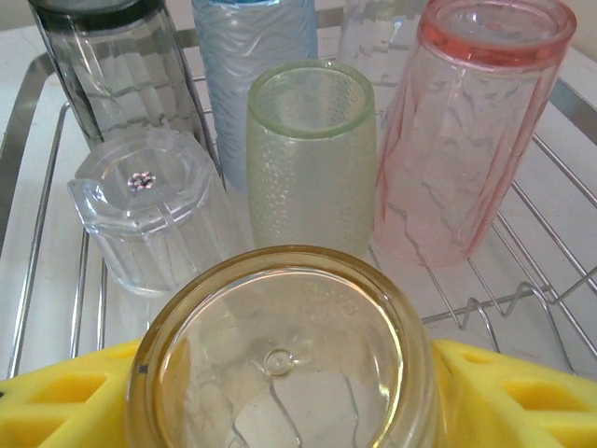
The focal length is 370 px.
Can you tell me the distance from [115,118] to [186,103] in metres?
0.040

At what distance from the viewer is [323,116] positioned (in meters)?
0.166

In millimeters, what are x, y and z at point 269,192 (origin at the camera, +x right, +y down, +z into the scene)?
(-14, -15, 180)

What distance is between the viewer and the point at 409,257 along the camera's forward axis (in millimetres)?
263

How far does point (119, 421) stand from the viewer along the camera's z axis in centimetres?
6.8

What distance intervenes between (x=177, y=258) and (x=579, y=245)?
291mm

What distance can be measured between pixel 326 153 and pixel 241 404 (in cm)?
10.6

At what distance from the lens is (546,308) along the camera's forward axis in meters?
0.246

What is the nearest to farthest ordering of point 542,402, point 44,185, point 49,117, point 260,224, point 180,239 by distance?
point 542,402 → point 180,239 → point 260,224 → point 44,185 → point 49,117

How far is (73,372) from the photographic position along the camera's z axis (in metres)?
0.071

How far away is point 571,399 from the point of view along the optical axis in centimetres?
6.6

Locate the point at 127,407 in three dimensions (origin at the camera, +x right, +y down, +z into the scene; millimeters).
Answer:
(-32, 35, 69)

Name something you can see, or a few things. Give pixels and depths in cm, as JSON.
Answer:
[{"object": "amber cup", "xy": [280, 364], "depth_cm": 8.8}]

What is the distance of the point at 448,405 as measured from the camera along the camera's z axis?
0.275ft

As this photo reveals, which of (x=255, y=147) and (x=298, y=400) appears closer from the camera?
(x=298, y=400)

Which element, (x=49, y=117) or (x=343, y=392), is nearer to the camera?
(x=343, y=392)

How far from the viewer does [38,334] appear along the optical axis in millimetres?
245

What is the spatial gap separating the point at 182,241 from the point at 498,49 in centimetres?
15.3
